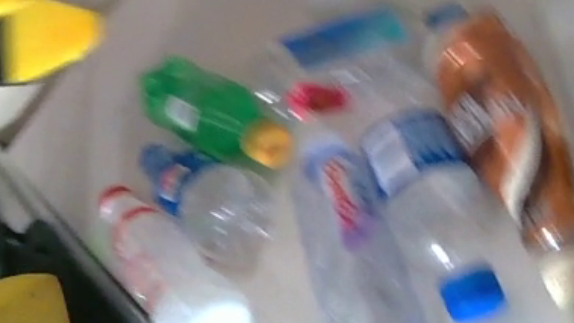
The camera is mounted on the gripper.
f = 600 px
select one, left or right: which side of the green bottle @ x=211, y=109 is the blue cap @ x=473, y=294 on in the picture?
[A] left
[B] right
B
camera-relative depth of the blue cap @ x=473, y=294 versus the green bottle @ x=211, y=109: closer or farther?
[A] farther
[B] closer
B
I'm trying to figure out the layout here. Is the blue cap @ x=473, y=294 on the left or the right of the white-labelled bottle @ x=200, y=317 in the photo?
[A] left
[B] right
B
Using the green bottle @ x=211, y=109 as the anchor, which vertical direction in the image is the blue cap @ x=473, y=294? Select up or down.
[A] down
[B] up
A
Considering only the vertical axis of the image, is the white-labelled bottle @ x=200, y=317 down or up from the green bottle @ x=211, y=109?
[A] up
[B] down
B
